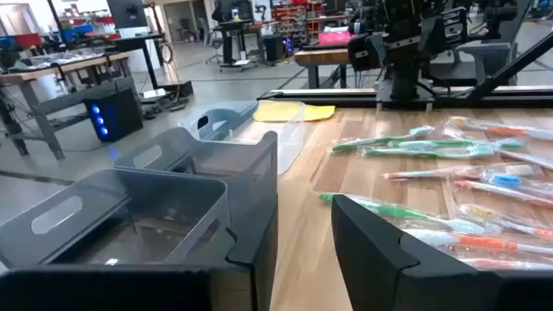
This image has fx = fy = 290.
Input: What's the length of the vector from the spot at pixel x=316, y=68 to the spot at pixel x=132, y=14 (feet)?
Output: Around 9.8 ft
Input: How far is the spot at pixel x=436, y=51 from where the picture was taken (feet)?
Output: Around 1.6 ft
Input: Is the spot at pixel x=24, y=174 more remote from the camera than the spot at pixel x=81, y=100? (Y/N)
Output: N
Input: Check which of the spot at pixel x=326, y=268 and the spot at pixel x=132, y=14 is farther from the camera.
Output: The spot at pixel x=132, y=14
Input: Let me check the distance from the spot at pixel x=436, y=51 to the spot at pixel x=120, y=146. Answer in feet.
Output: Around 11.5 ft
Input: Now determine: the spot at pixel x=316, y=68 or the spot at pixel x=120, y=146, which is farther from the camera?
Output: The spot at pixel x=120, y=146
